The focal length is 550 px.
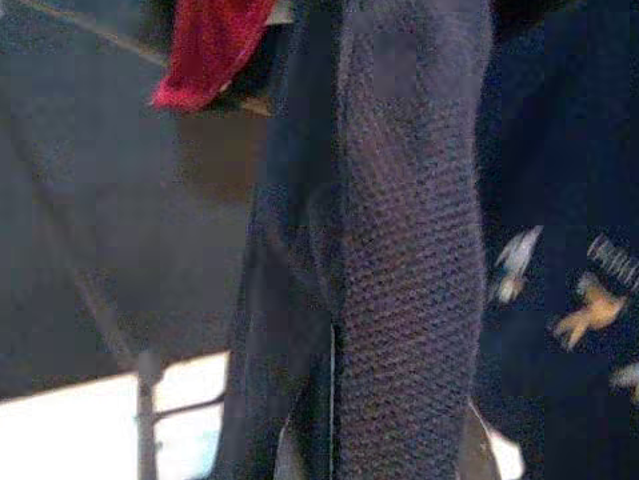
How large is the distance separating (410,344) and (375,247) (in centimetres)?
1.2

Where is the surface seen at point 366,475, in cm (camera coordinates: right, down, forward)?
(0.5, 2.7, 6.1)

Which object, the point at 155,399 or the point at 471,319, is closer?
the point at 471,319

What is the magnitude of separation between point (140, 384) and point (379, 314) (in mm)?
919

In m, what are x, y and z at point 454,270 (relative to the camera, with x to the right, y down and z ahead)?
(0.015, 0.003, 0.061)

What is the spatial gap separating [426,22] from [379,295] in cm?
3.3

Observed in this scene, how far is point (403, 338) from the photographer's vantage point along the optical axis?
0.200 ft

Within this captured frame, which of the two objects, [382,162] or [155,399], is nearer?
[382,162]

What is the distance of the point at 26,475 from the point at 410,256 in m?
0.953

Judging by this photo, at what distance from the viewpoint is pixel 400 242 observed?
6.2 cm

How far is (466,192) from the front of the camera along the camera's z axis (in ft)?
0.204

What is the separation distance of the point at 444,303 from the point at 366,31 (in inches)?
1.37

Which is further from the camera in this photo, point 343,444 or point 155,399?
point 155,399

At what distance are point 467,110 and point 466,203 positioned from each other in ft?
0.037

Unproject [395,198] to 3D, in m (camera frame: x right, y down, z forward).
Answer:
(0.009, -0.005, 0.062)

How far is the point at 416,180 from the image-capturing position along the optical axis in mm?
62

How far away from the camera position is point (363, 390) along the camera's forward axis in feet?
0.200

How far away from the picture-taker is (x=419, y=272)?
0.061 metres

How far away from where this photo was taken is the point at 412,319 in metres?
0.061

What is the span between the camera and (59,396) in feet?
2.960

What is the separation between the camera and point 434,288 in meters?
0.061
